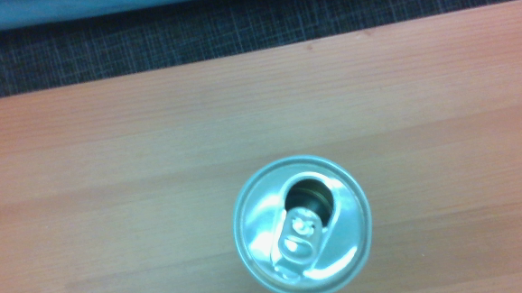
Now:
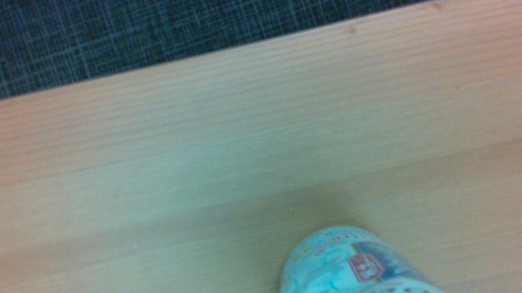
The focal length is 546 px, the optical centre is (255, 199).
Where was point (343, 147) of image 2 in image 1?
[302, 126]
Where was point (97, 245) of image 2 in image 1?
[124, 191]
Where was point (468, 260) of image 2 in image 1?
[389, 210]
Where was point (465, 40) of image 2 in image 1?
[386, 56]
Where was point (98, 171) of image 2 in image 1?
[128, 138]
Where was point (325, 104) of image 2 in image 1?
[290, 96]
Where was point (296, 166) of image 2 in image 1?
[268, 139]
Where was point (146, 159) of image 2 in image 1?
[163, 130]
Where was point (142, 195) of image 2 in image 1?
[158, 155]
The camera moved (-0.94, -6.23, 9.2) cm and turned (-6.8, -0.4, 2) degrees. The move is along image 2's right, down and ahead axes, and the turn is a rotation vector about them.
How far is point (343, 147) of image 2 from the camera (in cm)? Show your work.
In image 1: (302, 126)
Lens distortion: small
Without the rotation = (302, 126) rotated by (6.8, 0.4, -2) degrees = (303, 57)
Shift in y = 57 − 147 = -90 px
Pixels from centre = 57 − 199 = -142 px
Depth = (focal length × move down − pixels from centre × move ahead) / shift = (546 × (-6.23) − (-142) × 9.2) / (-90) = (-3401.58 − (-1306.4)) / (-90) = -2095.18 / (-90) = 23.3 cm
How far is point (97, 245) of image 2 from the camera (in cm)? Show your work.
In image 1: (124, 191)
Lens distortion: small
Without the rotation = (124, 191) rotated by (6.8, 0.4, -2) degrees = (126, 130)
Shift in y = 130 − 245 = -115 px
Pixels from centre = 130 − 199 = -69 px
Depth = (focal length × move down − pixels from centre × move ahead) / shift = (546 × (-6.23) − (-69) × 9.2) / (-115) = (-3401.58 − (-634.8)) / (-115) = -2766.78 / (-115) = 24.1 cm
